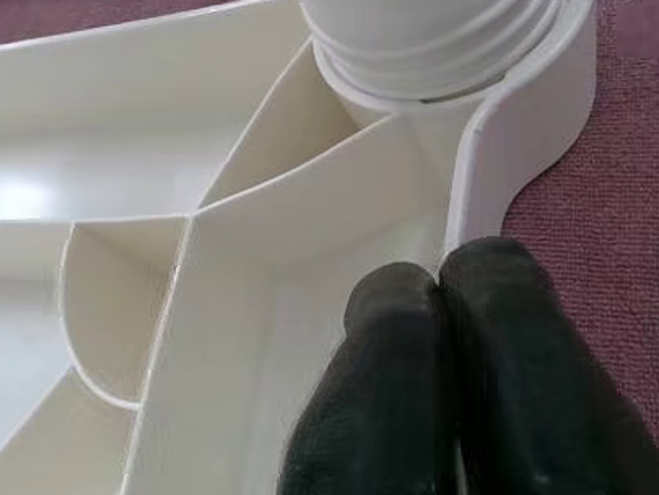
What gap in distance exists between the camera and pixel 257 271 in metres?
0.16

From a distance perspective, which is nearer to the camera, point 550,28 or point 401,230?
point 550,28

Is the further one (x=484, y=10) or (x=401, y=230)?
(x=401, y=230)

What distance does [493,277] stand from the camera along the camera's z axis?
0.08 m

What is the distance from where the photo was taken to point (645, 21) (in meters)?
0.14

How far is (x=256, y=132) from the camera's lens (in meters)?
0.15

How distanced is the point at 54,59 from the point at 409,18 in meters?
0.17

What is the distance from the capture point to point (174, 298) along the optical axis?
0.14 metres

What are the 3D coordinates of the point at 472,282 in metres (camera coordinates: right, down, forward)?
(0.018, 0.004, 0.082)

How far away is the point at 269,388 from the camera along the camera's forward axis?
153 mm

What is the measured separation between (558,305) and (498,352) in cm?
1.4

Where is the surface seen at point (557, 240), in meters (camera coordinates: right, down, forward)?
(0.044, -0.001, 0.125)

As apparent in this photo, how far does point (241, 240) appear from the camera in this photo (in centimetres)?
15.1

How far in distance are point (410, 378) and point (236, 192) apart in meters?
0.09

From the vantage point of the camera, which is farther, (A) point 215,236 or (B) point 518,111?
(A) point 215,236

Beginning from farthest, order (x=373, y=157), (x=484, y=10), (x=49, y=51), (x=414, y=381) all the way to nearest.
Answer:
1. (x=49, y=51)
2. (x=373, y=157)
3. (x=484, y=10)
4. (x=414, y=381)

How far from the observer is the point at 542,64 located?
12.2 centimetres

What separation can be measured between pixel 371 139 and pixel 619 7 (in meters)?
0.07

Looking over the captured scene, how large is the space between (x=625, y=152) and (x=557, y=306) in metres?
0.07

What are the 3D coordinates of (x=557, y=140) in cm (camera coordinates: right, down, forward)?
(4.7, -2.2, 13.1)

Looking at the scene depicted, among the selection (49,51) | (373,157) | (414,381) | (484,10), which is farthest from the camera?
(49,51)

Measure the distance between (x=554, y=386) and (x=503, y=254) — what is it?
3.0 cm

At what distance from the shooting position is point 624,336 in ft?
0.37
